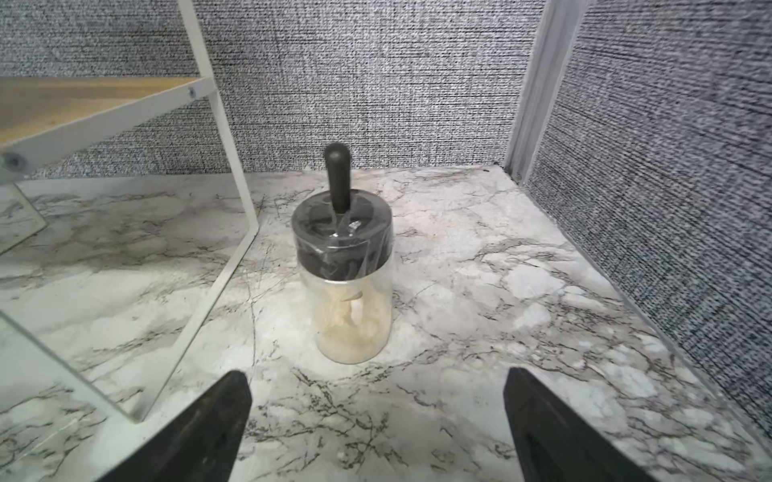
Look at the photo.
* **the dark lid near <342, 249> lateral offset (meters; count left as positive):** 0.020
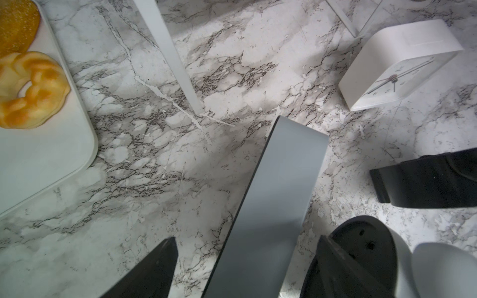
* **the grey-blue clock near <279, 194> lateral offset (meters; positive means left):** -0.023
